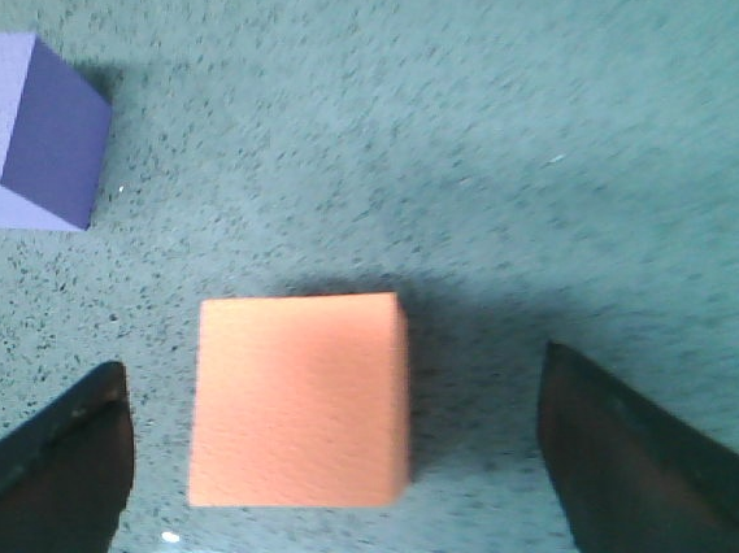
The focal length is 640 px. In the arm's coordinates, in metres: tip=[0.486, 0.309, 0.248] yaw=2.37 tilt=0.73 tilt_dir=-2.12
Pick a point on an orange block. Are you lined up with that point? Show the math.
Orange block: pixel (303, 393)
Going straight down, the gripper lands at: (387, 421)
Error right in the image ≈ -0.024 m
Error up in the image ≈ 0.009 m
Image right, in the arm's axes = (cos(yaw), sin(yaw)) = (cos(2.37), sin(2.37)) = (-0.717, 0.697)
Image up, in the arm's axes = (-sin(yaw), cos(yaw)) = (-0.697, -0.717)
Move = error right · image right + error up · image up = -0.024 · (-0.717, 0.697) + 0.009 · (-0.697, -0.717) = (0.011, -0.023) m
Goal = tip + move = (0.486, 0.309) + (0.011, -0.023) = (0.497, 0.286) m
Length of the move = √(0.011² + (-0.023)²) = 0.025 m
Lined up (within 0.02 m)? 0.025 ≥ 0.02, so no
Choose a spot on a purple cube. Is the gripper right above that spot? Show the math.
Purple cube: pixel (8, 125)
Going straight down, the gripper lands at: (387, 421)
Error right in the image ≈ -0.128 m
Error up in the image ≈ 0.104 m
Image right, in the arm's axes = (cos(yaw), sin(yaw)) = (cos(2.37), sin(2.37)) = (-0.717, 0.697)
Image up, in the arm's axes = (-sin(yaw), cos(yaw)) = (-0.697, -0.717)
Move = error right · image right + error up · image up = -0.128 · (-0.717, 0.697) + 0.104 · (-0.697, -0.717) = (0.019, -0.164) m
Goal = tip + move = (0.486, 0.309) + (0.019, -0.164) = (0.505, 0.145) m
Length of the move = √(0.019² + (-0.164)²) = 0.165 m
Lined up (within 0.02 m)? 0.165 ≥ 0.02, so no
